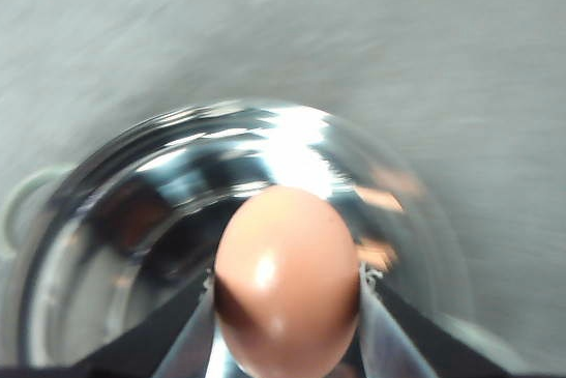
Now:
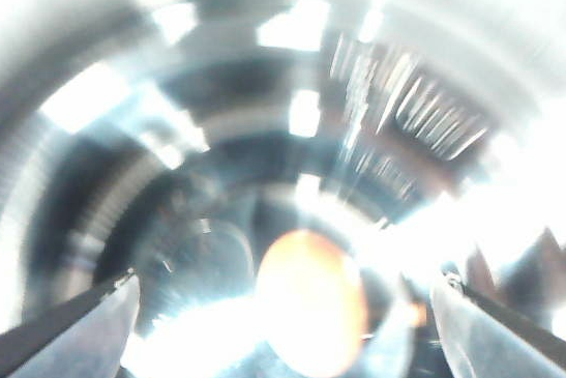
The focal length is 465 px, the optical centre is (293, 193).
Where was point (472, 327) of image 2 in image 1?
on the gripper
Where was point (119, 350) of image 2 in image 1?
on the gripper
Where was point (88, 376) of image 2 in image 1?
on the gripper
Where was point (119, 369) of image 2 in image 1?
on the gripper
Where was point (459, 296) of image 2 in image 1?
on the gripper
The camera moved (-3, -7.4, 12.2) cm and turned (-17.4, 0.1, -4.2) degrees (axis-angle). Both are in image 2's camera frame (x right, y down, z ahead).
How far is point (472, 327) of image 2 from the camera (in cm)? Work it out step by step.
Same point in image 1: it moves with the camera, so can't triangulate
Estimated depth ≈ 10.3 cm
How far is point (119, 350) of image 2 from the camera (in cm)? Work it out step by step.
Same point in image 1: it moves with the camera, so can't triangulate
Estimated depth ≈ 10.7 cm
